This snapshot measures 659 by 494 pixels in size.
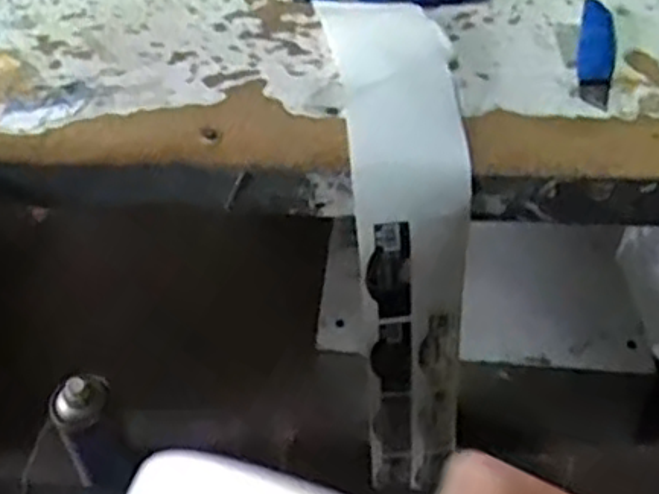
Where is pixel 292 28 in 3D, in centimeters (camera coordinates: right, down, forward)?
(-2.5, -15.2, 61.4)

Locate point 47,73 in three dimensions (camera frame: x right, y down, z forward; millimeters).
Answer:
(-187, -115, 584)

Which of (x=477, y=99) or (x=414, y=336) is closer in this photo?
(x=477, y=99)

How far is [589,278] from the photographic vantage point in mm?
992

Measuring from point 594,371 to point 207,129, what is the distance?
63.3 cm

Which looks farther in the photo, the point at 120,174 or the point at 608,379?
the point at 608,379

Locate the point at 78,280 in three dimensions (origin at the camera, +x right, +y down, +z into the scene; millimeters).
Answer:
(-333, 44, 1175)

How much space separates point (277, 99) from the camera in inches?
22.06

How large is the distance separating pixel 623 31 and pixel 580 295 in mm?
458

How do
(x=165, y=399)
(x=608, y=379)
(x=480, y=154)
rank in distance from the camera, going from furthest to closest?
(x=165, y=399), (x=608, y=379), (x=480, y=154)

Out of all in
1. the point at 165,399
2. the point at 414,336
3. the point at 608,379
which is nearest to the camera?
the point at 414,336

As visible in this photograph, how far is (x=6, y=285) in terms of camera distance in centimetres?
117.5

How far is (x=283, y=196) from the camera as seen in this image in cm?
54.8

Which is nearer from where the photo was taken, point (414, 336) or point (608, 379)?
point (414, 336)

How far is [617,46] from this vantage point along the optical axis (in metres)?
0.598

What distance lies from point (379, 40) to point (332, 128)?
2.62 inches

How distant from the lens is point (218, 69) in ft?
1.914

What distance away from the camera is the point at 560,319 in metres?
1.035

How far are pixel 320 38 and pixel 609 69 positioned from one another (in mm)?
188

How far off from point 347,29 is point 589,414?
25.05 inches

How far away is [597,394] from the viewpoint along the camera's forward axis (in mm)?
1027

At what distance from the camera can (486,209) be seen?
0.549 metres

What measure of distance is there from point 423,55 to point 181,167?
6.54 inches
